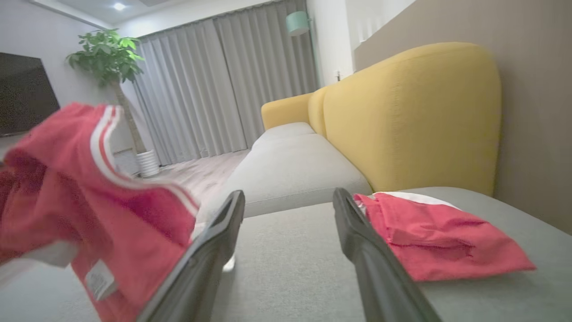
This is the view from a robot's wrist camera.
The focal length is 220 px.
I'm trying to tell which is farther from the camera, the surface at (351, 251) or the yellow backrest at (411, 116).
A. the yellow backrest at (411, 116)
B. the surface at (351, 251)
A.

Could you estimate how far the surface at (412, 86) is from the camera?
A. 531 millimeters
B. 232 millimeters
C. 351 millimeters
A.

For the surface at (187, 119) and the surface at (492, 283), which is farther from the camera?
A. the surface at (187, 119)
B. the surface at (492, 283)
A.

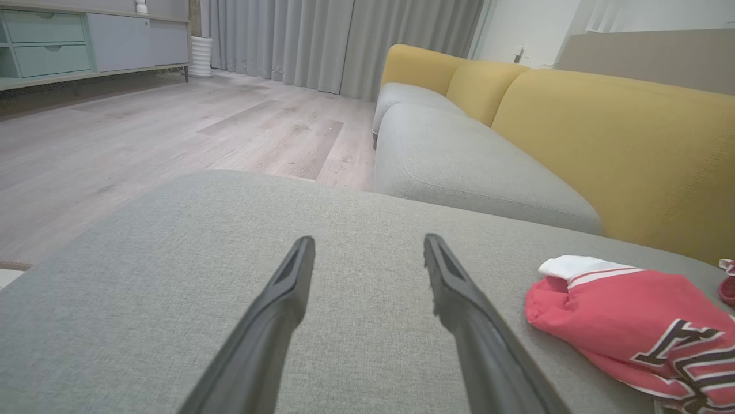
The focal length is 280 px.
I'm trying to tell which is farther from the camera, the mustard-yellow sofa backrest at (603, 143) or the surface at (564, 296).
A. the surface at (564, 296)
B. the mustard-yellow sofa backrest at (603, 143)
B.

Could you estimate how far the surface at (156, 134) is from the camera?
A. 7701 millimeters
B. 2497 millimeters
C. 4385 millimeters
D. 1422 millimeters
D.

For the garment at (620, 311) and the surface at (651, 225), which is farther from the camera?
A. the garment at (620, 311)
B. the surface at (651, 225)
B.

